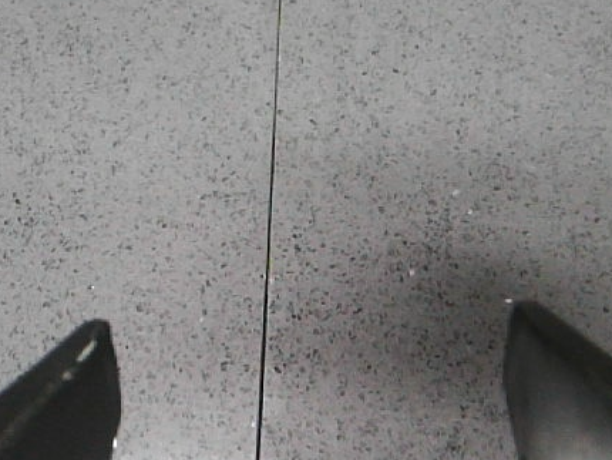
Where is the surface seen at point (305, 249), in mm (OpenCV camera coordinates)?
(0, 9, 322)

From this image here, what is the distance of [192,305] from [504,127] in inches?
6.64

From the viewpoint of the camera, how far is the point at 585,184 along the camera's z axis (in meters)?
0.330

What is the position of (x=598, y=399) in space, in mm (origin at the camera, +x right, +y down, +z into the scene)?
(35, 20, 85)

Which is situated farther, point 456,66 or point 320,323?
point 456,66

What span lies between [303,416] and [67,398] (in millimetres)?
226

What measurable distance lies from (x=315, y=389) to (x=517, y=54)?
18.7 centimetres

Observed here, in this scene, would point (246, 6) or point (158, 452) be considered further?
point (246, 6)

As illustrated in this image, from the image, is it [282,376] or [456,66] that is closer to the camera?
[282,376]

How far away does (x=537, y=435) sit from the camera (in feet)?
0.344

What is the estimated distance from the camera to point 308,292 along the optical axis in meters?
0.319

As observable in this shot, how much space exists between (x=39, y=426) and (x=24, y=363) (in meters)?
0.246

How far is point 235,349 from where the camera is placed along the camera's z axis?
1.030 feet

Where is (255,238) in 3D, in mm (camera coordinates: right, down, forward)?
(-23, 4, 323)

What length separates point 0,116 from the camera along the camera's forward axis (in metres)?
0.333

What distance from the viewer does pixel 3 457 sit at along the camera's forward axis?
0.254 feet

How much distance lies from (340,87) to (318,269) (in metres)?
0.090

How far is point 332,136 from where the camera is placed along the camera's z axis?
0.333m

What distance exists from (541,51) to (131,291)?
0.227 metres

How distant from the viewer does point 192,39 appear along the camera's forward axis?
13.44 inches

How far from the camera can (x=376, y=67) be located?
34.0 centimetres
